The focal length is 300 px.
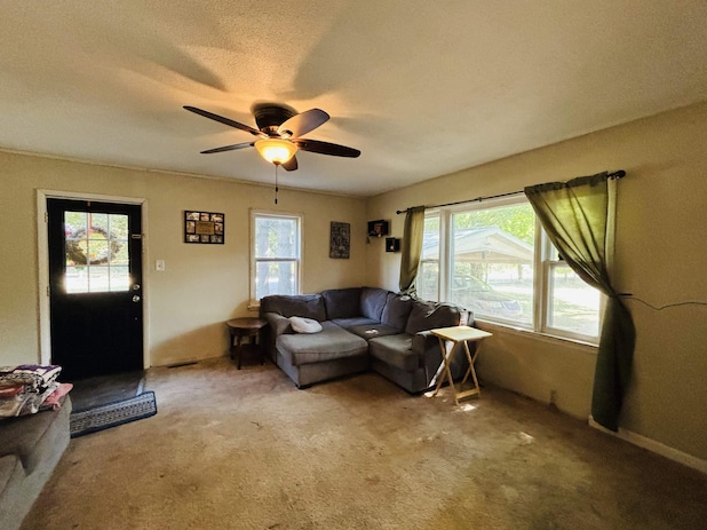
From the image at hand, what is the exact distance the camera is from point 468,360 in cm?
324

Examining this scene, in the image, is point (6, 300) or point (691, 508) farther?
point (6, 300)

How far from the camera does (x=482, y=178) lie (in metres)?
3.41

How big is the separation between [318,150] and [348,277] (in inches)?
126

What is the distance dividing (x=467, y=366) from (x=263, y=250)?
318cm

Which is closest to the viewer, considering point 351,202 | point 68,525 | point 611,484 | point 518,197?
point 68,525

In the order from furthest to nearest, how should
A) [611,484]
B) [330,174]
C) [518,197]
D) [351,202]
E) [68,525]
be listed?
[351,202] → [330,174] → [518,197] → [611,484] → [68,525]

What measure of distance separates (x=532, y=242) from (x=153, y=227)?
4310 millimetres

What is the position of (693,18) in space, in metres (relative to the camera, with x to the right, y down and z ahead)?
(1.46, -1.06, 1.28)

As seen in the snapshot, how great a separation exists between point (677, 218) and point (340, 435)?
290 cm

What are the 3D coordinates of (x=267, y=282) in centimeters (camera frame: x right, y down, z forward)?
(-130, 26, 462)

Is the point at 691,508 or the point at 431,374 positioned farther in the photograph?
the point at 431,374

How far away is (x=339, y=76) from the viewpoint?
5.74 ft

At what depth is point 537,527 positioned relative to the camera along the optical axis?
1.59 m

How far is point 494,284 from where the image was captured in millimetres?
3411

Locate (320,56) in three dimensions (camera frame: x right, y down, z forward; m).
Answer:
(-0.17, -1.08, 1.58)

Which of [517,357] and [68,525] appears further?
[517,357]

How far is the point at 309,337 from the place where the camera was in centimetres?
351

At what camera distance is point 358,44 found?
4.86 feet

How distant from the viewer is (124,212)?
3.64m

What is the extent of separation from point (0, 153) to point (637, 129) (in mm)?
5669

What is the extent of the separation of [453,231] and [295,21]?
3.06 meters

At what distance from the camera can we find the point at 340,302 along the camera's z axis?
4.73 meters
